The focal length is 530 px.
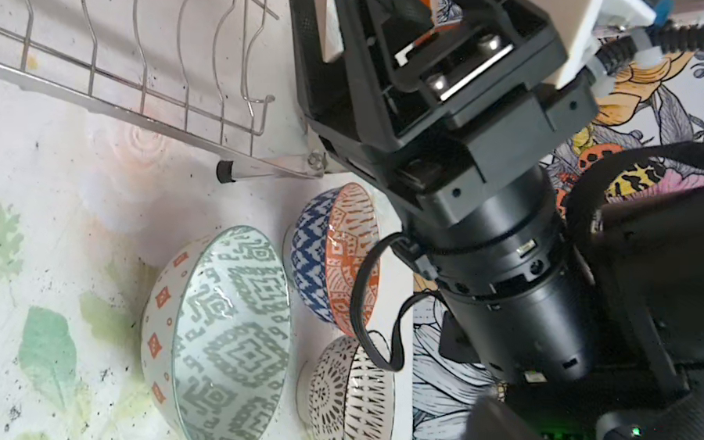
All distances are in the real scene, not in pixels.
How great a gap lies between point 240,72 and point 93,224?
0.183 m

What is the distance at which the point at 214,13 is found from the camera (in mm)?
365

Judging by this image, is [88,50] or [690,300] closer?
[690,300]

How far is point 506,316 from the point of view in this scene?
240 mm

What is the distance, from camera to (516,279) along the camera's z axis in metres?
0.237

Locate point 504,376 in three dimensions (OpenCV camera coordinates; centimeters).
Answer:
(6.0, 6.0, 26.3)

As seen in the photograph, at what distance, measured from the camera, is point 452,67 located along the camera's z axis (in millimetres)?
184

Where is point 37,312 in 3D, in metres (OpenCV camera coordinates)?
(-0.153, 0.044, 0.237)

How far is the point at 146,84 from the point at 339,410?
27.7cm

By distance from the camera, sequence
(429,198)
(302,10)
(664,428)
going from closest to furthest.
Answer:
(429,198)
(302,10)
(664,428)

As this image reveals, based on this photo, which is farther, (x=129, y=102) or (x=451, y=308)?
(x=129, y=102)

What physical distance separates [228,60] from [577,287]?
26.4 cm

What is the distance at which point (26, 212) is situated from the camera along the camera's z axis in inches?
8.99

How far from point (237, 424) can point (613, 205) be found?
0.731 feet

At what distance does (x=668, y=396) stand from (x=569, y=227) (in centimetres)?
6.1

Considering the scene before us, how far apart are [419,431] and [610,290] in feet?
2.256

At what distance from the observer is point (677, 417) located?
0.236 meters

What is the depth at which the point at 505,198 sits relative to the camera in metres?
0.217

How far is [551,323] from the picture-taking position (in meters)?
0.243

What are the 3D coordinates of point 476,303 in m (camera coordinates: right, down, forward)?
(0.046, 0.029, 0.240)

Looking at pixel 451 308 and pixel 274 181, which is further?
pixel 274 181

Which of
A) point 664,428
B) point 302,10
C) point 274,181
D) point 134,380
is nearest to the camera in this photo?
point 302,10

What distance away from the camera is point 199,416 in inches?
12.59
